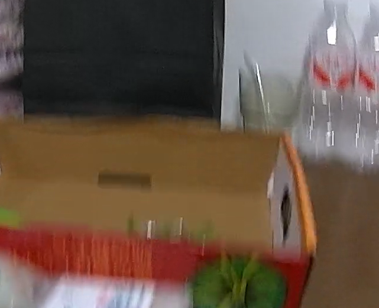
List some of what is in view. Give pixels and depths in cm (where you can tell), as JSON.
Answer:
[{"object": "open cardboard box", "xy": [90, 251], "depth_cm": 23.8}, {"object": "glass", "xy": [268, 101]}, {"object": "green packet", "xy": [3, 215]}]

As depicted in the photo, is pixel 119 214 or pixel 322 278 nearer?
pixel 322 278

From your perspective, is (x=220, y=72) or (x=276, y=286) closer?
(x=276, y=286)

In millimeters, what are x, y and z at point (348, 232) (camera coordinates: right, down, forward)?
(153, 70, 398)

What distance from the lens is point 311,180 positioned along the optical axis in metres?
0.521

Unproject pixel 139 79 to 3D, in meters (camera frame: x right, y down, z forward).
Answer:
(-0.060, -0.092, 0.533)

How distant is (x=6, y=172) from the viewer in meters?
0.485

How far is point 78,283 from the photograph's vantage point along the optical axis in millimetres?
234

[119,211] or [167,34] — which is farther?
[167,34]

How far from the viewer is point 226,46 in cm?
61.2

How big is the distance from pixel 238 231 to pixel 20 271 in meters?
0.207

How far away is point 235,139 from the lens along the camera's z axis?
0.441 meters

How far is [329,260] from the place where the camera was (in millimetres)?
351

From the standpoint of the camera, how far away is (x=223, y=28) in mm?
585

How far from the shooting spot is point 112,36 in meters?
0.525

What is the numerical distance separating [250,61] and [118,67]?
189 mm

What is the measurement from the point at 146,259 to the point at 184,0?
0.348 metres

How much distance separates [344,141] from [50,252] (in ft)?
1.479
